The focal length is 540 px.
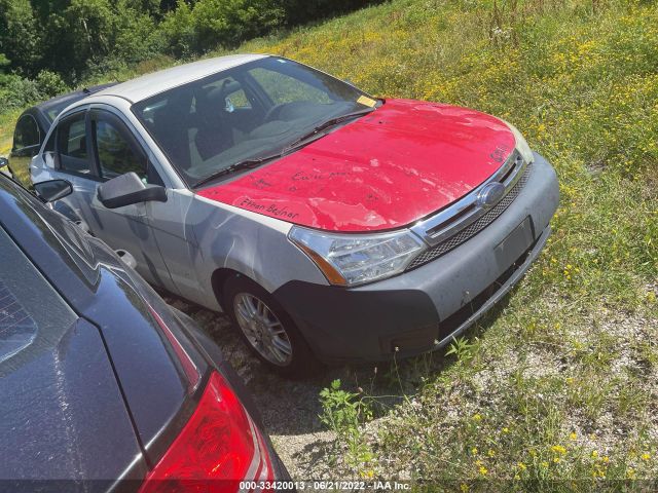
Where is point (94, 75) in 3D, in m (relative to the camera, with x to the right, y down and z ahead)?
(-18.91, -13.78, 43.59)

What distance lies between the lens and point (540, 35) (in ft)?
22.8

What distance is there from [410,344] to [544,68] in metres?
4.87

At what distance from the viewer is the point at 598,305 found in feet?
9.50

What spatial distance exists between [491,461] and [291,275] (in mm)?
1138

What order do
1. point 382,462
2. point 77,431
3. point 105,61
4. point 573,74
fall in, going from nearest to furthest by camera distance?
point 77,431 < point 382,462 < point 573,74 < point 105,61

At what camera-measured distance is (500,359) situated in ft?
8.89

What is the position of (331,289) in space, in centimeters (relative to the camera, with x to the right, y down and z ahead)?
(1, 18, 234)

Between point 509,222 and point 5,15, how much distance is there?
54.7 m

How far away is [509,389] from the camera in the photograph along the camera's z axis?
2.50 meters

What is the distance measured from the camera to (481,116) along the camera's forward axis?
3.49 metres

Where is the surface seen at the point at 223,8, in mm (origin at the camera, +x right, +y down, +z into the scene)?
(-5586, -12615, 28703)

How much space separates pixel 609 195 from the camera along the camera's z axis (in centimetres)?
377

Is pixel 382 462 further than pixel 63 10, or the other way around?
pixel 63 10

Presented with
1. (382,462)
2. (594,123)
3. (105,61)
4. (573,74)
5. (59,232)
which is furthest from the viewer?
(105,61)

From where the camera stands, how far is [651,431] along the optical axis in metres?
2.16

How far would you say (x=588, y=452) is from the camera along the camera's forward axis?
2.13 meters

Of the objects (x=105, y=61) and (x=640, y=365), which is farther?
(x=105, y=61)

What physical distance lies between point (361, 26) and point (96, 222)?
12912 mm

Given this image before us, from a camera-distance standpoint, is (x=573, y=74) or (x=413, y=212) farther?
(x=573, y=74)

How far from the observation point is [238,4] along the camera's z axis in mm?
27359

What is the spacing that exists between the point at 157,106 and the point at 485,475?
9.18ft

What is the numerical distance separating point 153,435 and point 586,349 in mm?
2195
